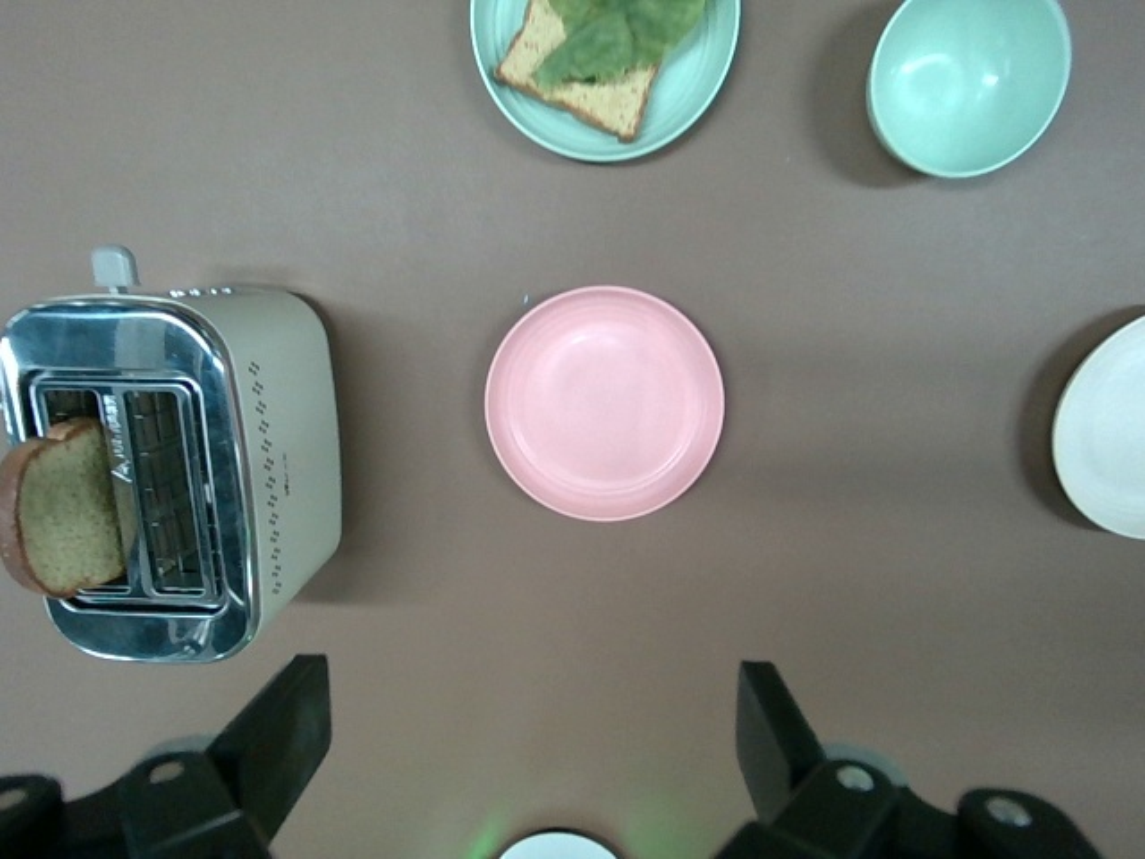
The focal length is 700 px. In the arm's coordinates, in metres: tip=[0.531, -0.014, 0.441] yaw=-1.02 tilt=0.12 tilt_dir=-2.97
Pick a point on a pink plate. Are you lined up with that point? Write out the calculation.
Pink plate: pixel (605, 385)
Going straight down, the gripper lands at: (589, 406)
Gap right in the image ≈ 0.014 m
Gap up in the image ≈ 0.017 m
Image right, in the arm's axes = (cos(yaw), sin(yaw)) = (cos(-1.02), sin(-1.02)) = (0.523, -0.852)
Image up, in the arm's axes = (-sin(yaw), cos(yaw)) = (0.852, 0.523)
Move = gap right × image right + gap up × image up = 0.014 × (0.523, -0.852) + 0.017 × (0.852, 0.523) = (0.022, -0.003) m
Goal = tip + move = (0.531, -0.014) + (0.022, -0.003) = (0.553, -0.017) m
Length of the move = √(0.022² + (-0.003)²) = 0.022 m
Lined up (within 0.02 m)? 0.022 ≥ 0.02, so no
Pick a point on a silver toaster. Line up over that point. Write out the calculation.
Silver toaster: pixel (208, 383)
Going straight down, the gripper lands at: (589, 406)
Gap right in the image ≈ -0.232 m
Gap up in the image ≈ 0.044 m
Image right, in the arm's axes = (cos(yaw), sin(yaw)) = (cos(-1.02), sin(-1.02)) = (0.523, -0.852)
Image up, in the arm's axes = (-sin(yaw), cos(yaw)) = (0.852, 0.523)
Move = gap right × image right + gap up × image up = -0.232 × (0.523, -0.852) + 0.044 × (0.852, 0.523) = (-0.084, 0.221) m
Goal = tip + move = (0.531, -0.014) + (-0.084, 0.221) = (0.447, 0.207) m
Length of the move = √((-0.084)² + 0.221²) = 0.236 m
Lined up to begin with (within 0.02 m)? 0.236 ≥ 0.02, so no
